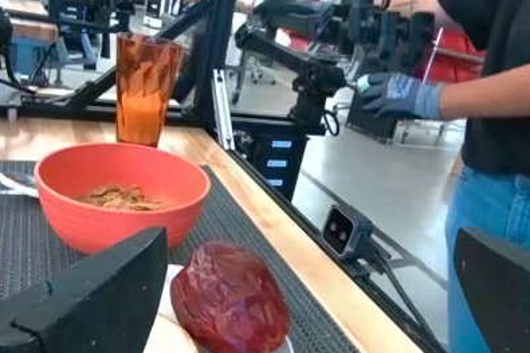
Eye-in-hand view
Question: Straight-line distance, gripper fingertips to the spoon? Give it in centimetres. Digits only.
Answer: 44.1

